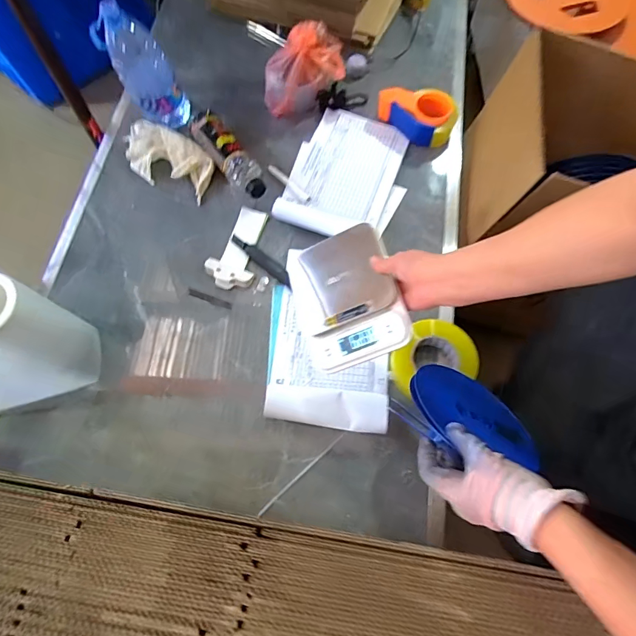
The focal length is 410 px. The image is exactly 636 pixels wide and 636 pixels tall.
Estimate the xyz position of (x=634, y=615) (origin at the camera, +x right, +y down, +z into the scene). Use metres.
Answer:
(0.229, 0.215, 0.295)

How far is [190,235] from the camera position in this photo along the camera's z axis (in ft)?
2.723

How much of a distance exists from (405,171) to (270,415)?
0.575 metres

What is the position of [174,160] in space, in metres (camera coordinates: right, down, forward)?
(-0.308, -0.338, 0.876)

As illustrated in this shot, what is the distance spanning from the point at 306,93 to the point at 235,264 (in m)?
0.405

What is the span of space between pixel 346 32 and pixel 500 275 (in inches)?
35.09

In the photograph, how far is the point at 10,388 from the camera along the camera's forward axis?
0.683 metres

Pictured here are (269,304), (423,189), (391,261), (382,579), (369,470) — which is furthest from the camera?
(423,189)

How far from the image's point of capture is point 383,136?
914 mm

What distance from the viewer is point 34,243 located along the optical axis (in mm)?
2031

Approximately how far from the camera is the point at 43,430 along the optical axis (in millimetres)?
696

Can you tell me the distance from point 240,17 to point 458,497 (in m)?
1.193

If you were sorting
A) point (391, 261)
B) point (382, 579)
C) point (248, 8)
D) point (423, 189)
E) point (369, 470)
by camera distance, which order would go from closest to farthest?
point (382, 579) < point (391, 261) < point (369, 470) < point (423, 189) < point (248, 8)

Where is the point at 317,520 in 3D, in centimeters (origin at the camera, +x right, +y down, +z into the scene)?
(0.0, 31.9, 64.2)

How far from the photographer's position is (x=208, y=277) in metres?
0.795

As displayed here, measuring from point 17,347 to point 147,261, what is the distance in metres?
0.276

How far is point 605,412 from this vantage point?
1.705ft

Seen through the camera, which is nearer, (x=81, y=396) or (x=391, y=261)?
(x=391, y=261)

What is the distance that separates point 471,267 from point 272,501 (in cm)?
47.3

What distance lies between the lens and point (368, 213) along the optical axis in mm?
844

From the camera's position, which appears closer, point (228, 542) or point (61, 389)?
point (228, 542)

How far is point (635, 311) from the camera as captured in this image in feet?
1.818

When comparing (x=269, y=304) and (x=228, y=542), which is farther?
(x=269, y=304)
